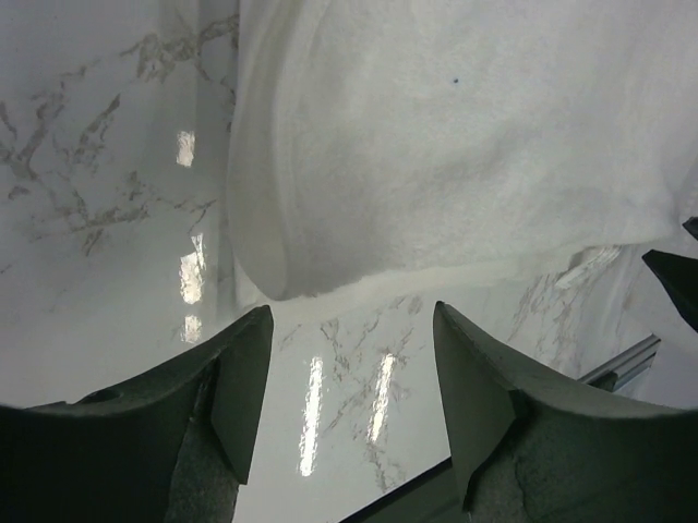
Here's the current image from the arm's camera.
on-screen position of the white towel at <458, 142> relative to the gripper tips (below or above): Above.
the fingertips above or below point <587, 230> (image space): Below.
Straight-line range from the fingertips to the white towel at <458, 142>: 10.4 centimeters.
